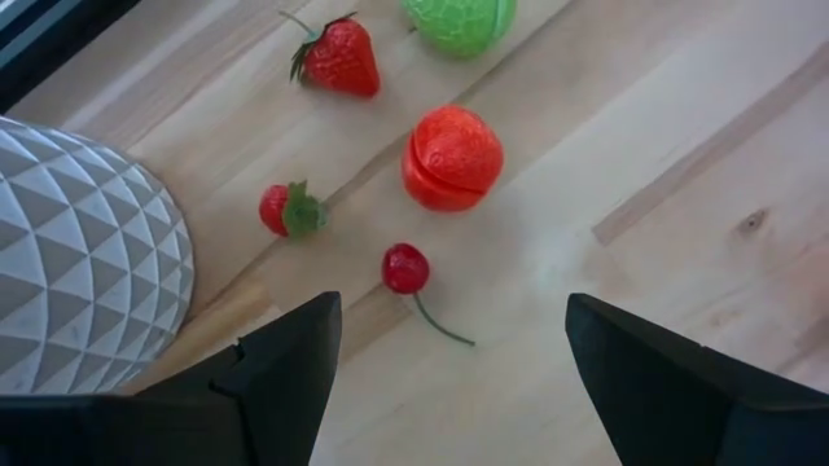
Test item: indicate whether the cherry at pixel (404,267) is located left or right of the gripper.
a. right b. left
b
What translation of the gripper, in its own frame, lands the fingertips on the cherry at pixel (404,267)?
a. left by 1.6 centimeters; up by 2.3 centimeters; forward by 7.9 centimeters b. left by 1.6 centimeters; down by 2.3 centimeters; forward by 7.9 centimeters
b
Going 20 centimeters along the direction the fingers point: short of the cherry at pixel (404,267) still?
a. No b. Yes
a
